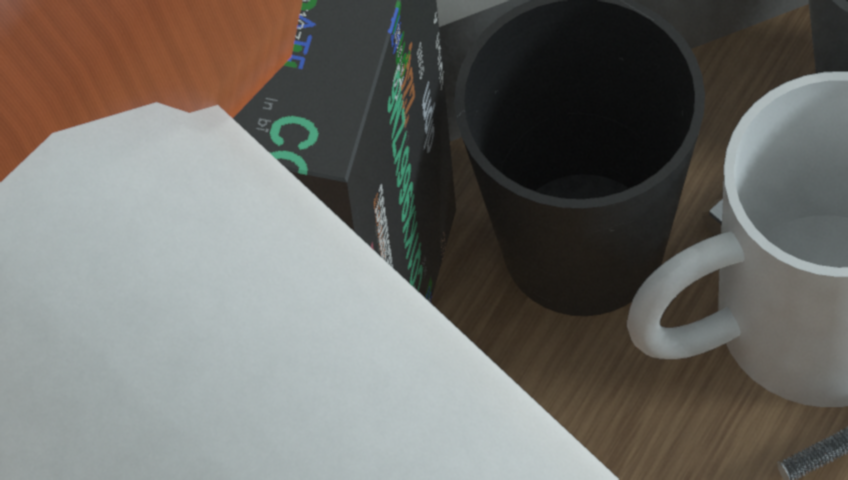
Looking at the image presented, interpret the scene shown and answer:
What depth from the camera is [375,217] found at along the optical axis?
1044 millimetres

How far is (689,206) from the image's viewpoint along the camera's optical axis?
46.83 inches

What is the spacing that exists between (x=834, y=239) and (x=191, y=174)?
2.300 ft

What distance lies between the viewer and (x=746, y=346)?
1144 millimetres

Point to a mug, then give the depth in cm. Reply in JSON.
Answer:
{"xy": [758, 281], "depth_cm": 109.7}

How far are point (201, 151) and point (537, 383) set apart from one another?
669mm

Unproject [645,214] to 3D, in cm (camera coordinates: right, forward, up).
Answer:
(6.8, 110.2, 0.8)

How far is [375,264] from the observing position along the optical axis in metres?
0.517

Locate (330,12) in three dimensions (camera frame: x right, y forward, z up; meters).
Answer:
(-0.027, 1.014, 0.065)

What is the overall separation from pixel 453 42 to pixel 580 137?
0.057m

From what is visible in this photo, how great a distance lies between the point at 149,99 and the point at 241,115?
0.503m

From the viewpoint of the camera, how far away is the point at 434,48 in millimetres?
1087

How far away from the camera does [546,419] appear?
523 millimetres

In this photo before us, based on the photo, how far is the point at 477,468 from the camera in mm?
500

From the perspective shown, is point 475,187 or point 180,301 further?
point 475,187

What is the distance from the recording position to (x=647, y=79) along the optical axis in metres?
1.135

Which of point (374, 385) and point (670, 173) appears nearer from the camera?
point (374, 385)

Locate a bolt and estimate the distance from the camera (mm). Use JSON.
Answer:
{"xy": [814, 456], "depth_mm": 1131}

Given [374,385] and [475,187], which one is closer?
[374,385]
